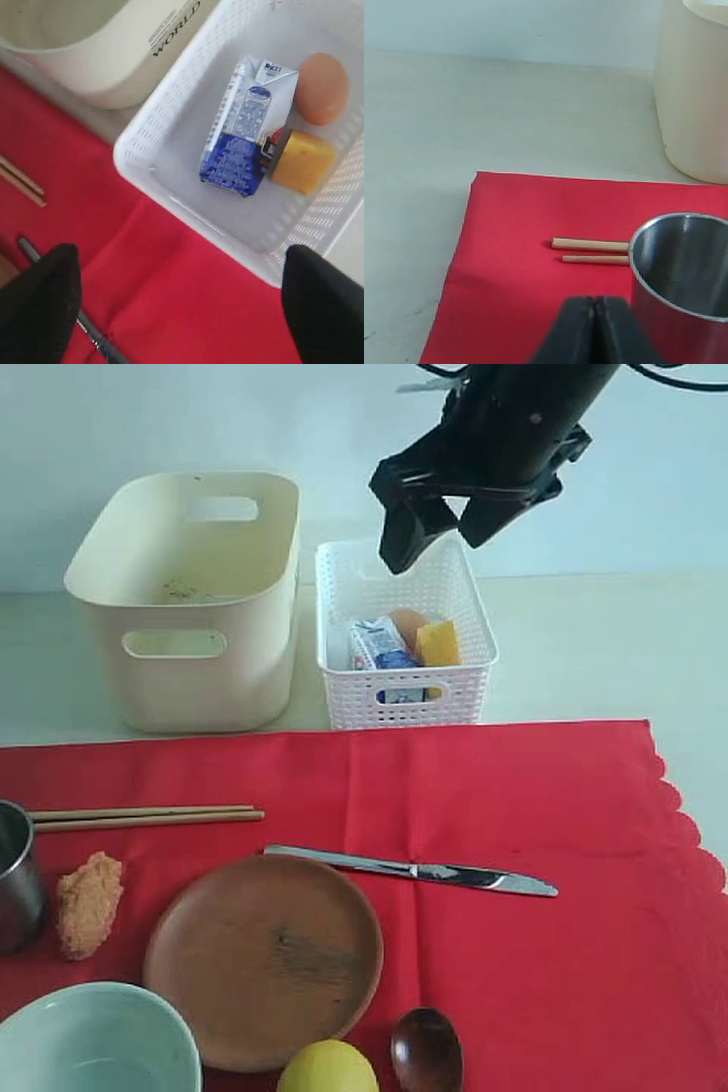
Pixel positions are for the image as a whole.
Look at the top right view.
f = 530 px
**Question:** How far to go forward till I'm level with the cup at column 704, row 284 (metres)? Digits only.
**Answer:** 0.177

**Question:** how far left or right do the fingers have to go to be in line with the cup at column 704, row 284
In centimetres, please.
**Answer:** right: 6.4

